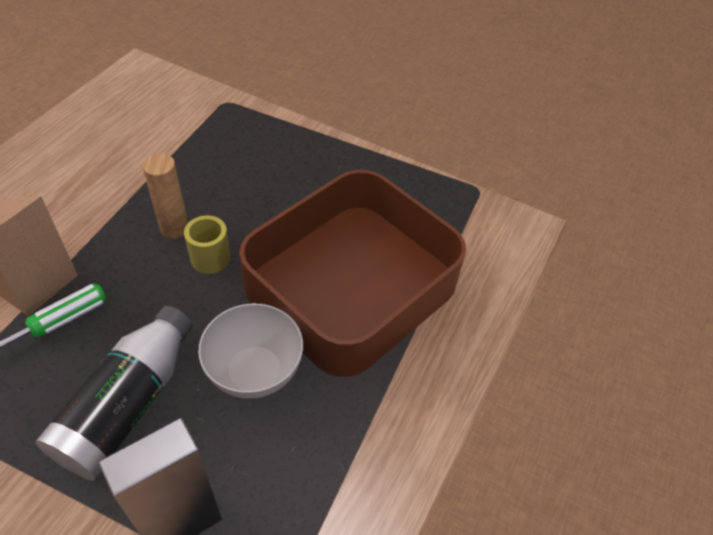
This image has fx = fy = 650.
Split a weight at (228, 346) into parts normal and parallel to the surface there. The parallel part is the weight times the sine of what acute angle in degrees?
50

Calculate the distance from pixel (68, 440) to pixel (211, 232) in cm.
23

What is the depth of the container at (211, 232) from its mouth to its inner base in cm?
4

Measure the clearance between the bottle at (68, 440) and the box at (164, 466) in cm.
5

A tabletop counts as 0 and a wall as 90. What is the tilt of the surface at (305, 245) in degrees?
1

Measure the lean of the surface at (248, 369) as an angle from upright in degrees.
90

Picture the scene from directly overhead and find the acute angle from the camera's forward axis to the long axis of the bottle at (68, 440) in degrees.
22

